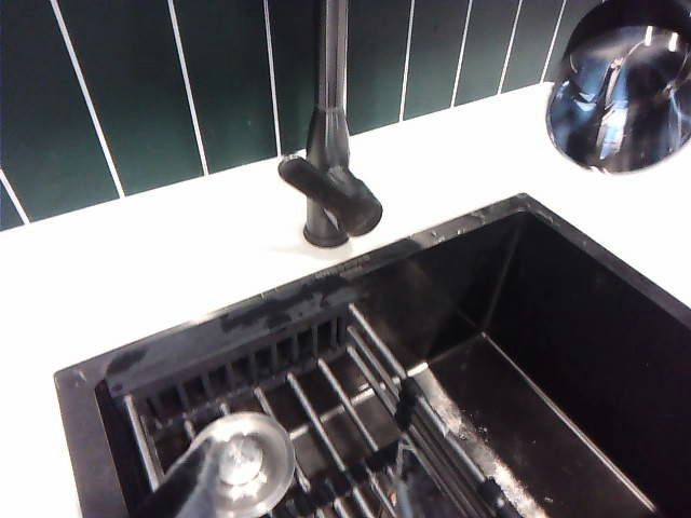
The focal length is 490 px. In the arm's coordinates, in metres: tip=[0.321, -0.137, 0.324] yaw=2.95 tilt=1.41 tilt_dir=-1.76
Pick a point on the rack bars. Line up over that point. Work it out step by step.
Rack bars: at (314, 418)
Where the gripper would land: below the image
Gap right in the image ~ -0.034 m
Gap up in the image ~ 0.197 m
Image right, in the arm's axes = (cos(yaw), sin(yaw)) = (cos(2.95), sin(2.95)) = (-0.982, 0.190)
Image up, in the arm's axes = (-sin(yaw), cos(yaw)) = (-0.190, -0.982)
Move = gap right * image right + gap up * image up = -0.034 * (-0.982, 0.190) + 0.197 * (-0.190, -0.982) = (-0.004, -0.200) m
Target = tip + move = (0.321, -0.137) + (-0.004, -0.200) = (0.317, -0.337) m
Length of the move = sqrt((-0.004)**2 + (-0.200)**2) = 0.200 m
Already lined up (within 0.02 m)? 0.200 >= 0.02, so no
